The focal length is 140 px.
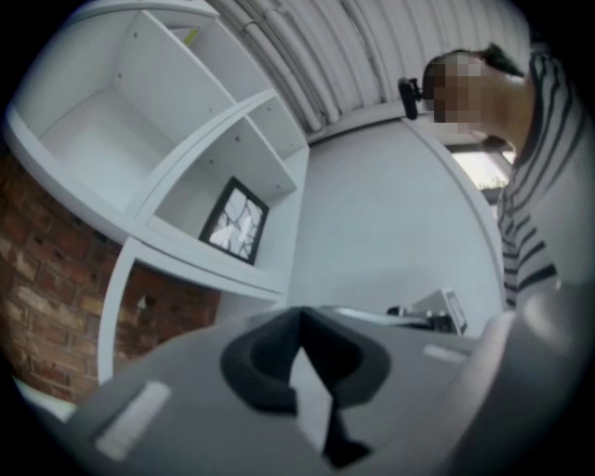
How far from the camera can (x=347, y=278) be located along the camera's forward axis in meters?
0.617

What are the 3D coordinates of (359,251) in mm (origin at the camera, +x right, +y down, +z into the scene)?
(294, 67, 654)

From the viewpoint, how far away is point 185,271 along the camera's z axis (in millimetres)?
141

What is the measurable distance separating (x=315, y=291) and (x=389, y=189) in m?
0.733

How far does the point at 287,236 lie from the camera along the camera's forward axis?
366 mm

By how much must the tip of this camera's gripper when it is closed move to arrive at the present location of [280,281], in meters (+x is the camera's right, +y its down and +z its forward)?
(-0.051, 0.047, 0.202)

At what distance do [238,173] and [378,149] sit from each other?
1.165m

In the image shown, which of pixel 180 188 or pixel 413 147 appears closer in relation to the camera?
pixel 180 188

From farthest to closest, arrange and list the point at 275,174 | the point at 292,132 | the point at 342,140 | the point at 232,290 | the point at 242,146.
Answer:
the point at 342,140 > the point at 292,132 > the point at 275,174 > the point at 242,146 > the point at 232,290

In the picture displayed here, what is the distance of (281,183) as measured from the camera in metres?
0.428

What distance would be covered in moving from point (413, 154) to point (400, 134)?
40.4 cm

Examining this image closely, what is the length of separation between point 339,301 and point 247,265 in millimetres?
497

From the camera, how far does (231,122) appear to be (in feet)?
0.715

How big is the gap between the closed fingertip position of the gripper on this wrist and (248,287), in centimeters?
15.4

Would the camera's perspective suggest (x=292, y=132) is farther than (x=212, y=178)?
Yes

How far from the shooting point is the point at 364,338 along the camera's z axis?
0.179 feet

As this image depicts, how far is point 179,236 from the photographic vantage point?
14.0 cm

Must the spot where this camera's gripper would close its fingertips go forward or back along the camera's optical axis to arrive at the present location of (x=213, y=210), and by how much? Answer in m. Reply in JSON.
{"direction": "forward", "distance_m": 0.101}

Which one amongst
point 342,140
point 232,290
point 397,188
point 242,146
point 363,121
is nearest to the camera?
point 232,290

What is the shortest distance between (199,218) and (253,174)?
0.702 ft

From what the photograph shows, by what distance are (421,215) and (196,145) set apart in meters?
0.889

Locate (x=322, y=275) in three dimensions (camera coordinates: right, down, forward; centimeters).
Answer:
(11.4, 18.9, 67.9)

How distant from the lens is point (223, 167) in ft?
1.243

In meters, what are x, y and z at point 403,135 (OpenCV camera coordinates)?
(0.954, -0.945, 0.941)

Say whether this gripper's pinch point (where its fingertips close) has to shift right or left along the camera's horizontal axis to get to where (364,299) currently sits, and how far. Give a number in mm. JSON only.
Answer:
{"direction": "right", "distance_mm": 270}

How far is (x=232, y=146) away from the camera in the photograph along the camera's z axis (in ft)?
1.040

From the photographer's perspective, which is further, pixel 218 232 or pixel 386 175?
pixel 386 175
